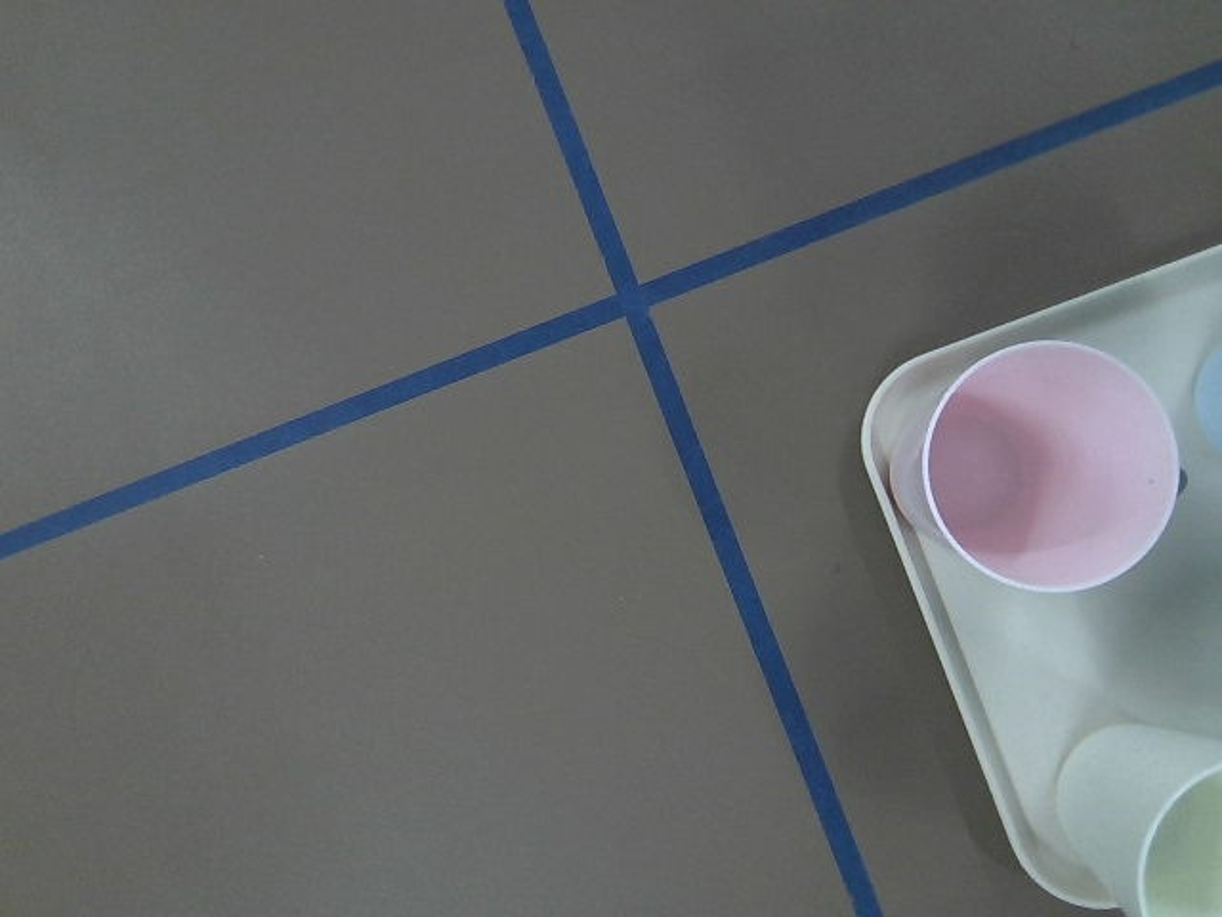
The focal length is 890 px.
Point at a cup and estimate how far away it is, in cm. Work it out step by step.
Pixel: (1041, 467)
Edge pixels: (956, 381), (1136, 560)
Size in pixels = √((1136 - 956)² + (560 - 381)²) = 254 px
True size ≈ 9.5 cm
Distance = focal length × true size / size in pixels = 890 × 9.5 / 254 = 33.3 cm
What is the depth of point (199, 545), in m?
0.37
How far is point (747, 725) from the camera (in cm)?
35.4
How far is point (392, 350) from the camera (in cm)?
36.7
